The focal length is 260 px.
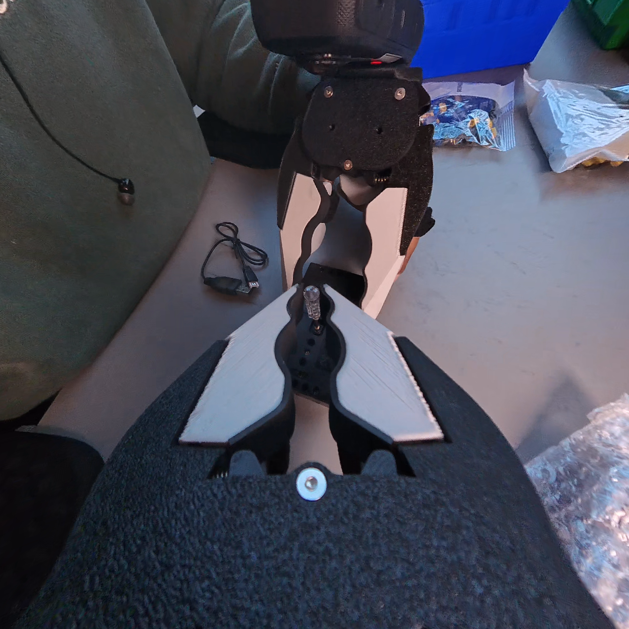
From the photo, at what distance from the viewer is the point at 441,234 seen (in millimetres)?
257

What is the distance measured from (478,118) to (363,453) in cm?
39.5

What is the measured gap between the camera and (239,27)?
259 mm

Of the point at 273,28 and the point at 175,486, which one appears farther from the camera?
the point at 273,28

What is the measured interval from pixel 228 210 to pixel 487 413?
312 millimetres

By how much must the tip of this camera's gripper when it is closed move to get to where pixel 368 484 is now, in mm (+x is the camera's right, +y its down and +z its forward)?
(11, 48, -101)

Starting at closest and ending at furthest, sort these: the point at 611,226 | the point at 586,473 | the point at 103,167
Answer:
the point at 586,473 < the point at 103,167 < the point at 611,226

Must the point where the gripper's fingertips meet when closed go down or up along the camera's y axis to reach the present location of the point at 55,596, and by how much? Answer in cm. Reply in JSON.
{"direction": "down", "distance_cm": 5.9}

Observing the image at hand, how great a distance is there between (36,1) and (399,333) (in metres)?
0.328

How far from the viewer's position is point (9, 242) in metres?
0.170

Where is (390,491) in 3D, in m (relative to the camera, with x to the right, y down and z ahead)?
(0.015, 0.034, 0.051)

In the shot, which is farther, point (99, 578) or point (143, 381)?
point (143, 381)

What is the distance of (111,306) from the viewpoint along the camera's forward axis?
23.5 centimetres

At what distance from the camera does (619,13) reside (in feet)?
1.083

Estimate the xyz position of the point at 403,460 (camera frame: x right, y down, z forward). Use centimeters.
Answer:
(2.0, 3.4, 6.1)

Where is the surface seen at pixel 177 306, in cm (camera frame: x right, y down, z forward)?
(-13.0, -0.7, 25.0)

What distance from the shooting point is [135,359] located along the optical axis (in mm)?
230

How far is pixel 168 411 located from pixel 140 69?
30.5 centimetres

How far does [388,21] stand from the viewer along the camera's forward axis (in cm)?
10.4

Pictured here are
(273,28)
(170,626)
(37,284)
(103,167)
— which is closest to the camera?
(170,626)

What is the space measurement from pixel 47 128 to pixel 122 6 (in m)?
0.125

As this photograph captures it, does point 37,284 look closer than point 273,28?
No

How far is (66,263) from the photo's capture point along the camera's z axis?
199 millimetres

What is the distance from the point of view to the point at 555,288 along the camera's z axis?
22.1cm

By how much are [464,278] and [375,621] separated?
0.801 ft

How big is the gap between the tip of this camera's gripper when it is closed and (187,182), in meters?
0.233

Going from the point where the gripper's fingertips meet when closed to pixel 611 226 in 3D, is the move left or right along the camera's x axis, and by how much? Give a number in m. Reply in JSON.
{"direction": "right", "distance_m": 0.271}
